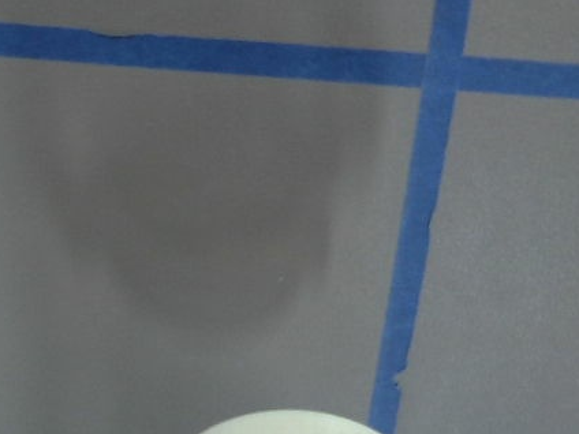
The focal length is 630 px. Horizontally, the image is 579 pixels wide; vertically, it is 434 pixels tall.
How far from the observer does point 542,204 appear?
19.7cm

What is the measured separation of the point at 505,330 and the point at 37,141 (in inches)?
6.36

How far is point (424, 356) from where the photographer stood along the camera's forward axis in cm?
21.8

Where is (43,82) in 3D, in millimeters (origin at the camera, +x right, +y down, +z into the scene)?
(-74, -40, 183)

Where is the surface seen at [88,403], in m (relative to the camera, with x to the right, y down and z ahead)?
(-0.073, 0.067, 0.227)

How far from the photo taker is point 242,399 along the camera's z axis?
0.226 meters

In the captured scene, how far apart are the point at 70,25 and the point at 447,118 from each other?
0.369 feet

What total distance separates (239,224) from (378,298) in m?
0.051

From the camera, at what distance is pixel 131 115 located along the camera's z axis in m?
0.187

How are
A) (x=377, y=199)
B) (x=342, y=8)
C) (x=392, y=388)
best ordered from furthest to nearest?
(x=392, y=388)
(x=377, y=199)
(x=342, y=8)

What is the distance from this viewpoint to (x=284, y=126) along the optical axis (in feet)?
0.617

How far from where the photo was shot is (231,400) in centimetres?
22.6

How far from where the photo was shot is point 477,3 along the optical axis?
0.572 ft

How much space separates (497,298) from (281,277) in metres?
0.069

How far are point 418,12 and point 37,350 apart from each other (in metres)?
0.167

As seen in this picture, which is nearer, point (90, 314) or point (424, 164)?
point (424, 164)

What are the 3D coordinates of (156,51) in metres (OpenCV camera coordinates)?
(-0.038, -0.048, 0.179)

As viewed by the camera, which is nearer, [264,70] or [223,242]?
[264,70]

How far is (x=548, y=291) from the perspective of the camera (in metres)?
0.209

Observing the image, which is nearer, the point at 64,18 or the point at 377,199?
the point at 64,18

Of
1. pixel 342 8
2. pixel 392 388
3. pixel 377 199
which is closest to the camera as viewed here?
pixel 342 8

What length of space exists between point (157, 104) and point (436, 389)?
133 millimetres

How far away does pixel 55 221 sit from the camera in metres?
0.201
